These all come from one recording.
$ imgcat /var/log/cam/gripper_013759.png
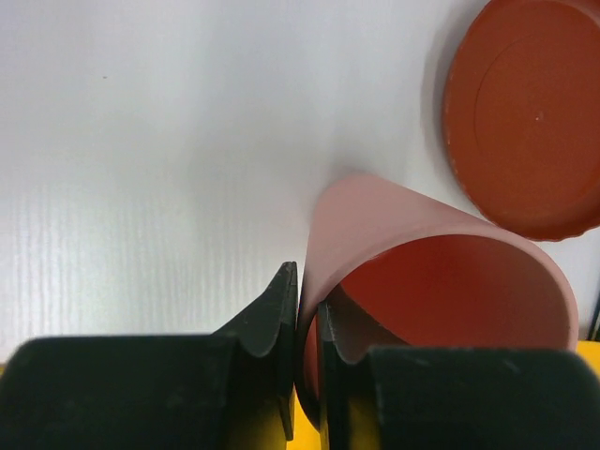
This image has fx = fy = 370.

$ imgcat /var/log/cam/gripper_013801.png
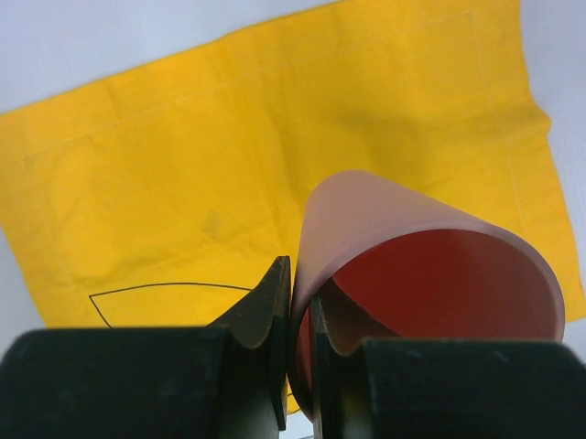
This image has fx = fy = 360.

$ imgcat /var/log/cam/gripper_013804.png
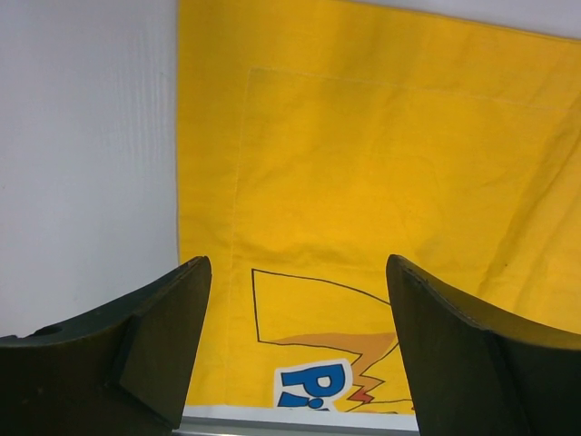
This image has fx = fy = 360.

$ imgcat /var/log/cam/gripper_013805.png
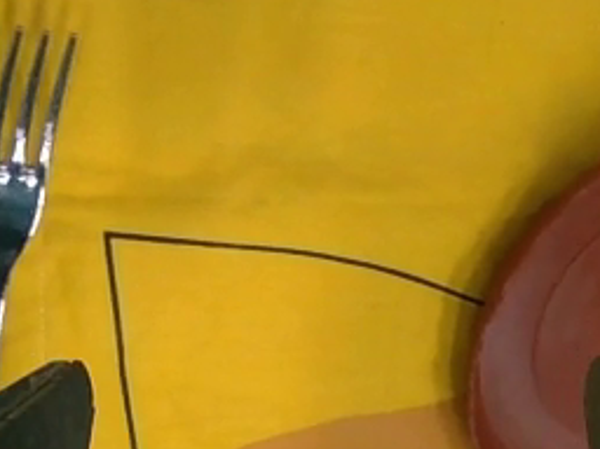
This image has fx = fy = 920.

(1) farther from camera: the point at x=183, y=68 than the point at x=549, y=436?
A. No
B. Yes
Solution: A.
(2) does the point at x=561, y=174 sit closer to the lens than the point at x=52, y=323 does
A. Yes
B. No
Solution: B.
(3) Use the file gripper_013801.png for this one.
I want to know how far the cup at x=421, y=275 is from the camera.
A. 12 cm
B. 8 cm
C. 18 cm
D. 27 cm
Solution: C.
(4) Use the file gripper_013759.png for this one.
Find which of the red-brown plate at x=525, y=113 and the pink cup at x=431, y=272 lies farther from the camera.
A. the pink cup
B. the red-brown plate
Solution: B.
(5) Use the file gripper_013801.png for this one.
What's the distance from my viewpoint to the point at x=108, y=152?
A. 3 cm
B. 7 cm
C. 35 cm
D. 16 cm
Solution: C.
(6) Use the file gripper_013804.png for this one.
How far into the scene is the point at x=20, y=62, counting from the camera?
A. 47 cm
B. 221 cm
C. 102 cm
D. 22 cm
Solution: D.
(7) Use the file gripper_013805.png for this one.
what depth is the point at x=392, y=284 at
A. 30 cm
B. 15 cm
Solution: A.
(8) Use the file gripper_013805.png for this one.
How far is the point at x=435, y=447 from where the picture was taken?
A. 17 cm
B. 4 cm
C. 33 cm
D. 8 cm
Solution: C.
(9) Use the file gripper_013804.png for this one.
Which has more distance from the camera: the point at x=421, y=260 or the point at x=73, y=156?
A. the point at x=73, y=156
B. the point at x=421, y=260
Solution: B.
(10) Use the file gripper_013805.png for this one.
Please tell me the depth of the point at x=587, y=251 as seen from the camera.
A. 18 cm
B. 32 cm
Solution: B.
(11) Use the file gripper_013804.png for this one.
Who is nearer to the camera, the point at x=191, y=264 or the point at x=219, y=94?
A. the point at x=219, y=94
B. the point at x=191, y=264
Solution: B.
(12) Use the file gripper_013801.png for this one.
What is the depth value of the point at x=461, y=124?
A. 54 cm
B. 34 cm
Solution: B.
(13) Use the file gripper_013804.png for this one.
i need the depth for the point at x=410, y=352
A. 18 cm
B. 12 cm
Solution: B.
